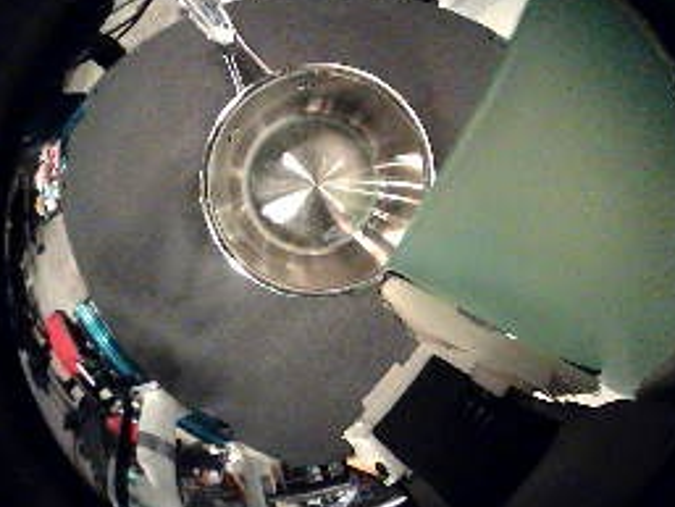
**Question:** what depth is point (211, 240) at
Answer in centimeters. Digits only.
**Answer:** 21.7

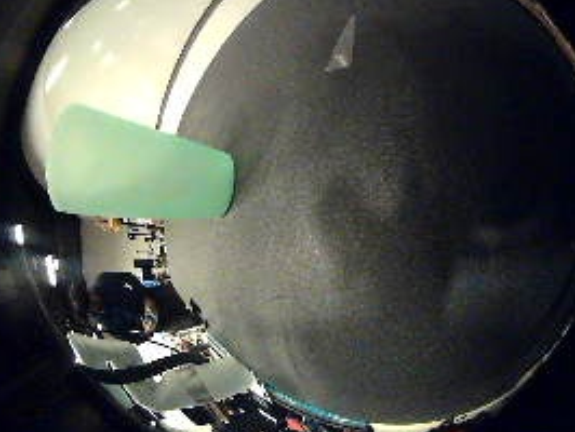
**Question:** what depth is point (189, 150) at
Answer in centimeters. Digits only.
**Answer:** 12.7

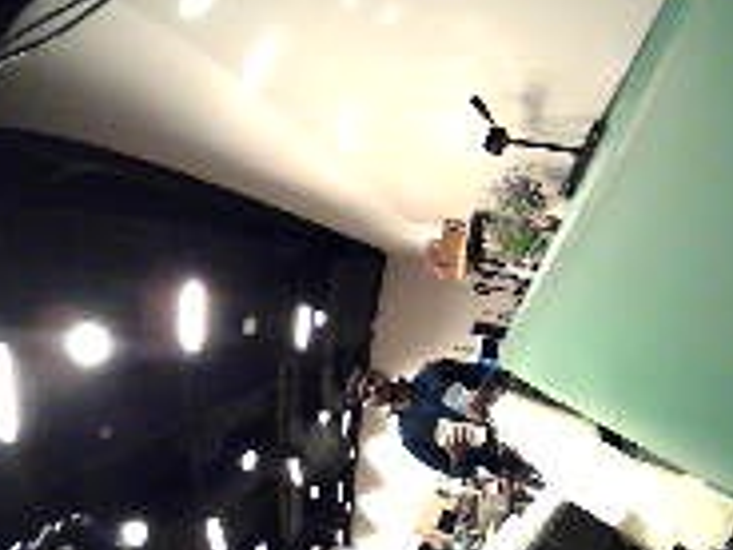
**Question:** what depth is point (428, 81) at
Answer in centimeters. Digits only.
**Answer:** 98.6

